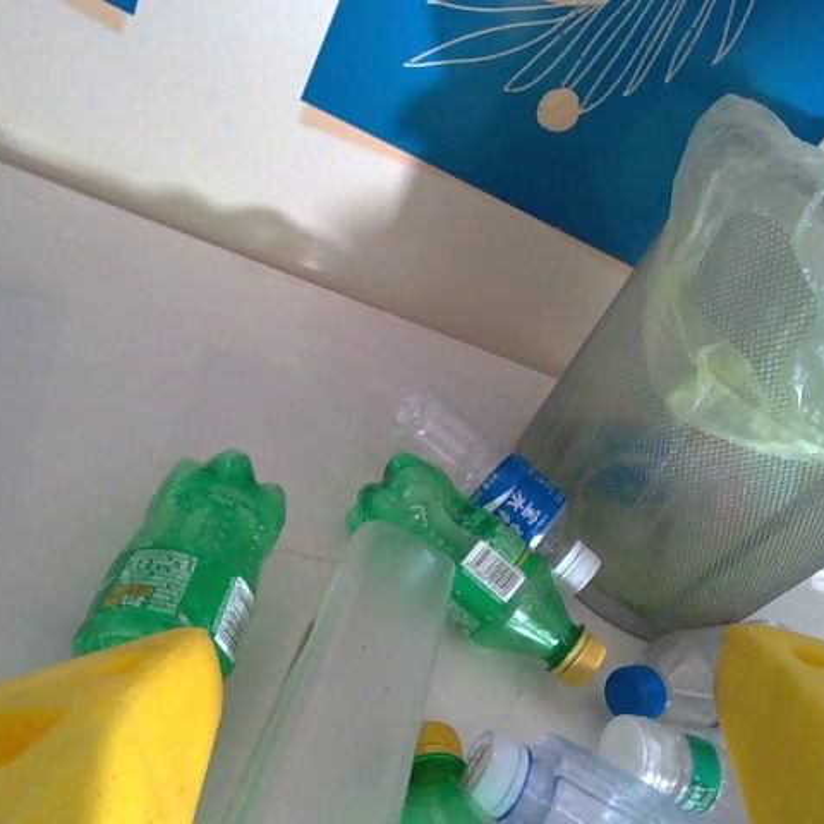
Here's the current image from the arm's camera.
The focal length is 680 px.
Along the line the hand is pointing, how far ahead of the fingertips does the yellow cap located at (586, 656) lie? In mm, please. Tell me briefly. Around 198 millimeters forward.
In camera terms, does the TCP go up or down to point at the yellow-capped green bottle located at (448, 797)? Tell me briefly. Down from the camera's view.
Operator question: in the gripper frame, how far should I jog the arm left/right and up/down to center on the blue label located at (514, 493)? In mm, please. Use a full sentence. Move the gripper 31 millimeters to the right and 149 millimeters down.
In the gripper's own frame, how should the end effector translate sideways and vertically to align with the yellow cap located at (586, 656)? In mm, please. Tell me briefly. It's 66 millimeters to the right and 202 millimeters down.
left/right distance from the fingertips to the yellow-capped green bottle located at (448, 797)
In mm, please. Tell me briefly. 5 millimeters to the left, approximately.
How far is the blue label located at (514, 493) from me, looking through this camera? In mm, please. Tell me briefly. 407 millimeters from the camera.
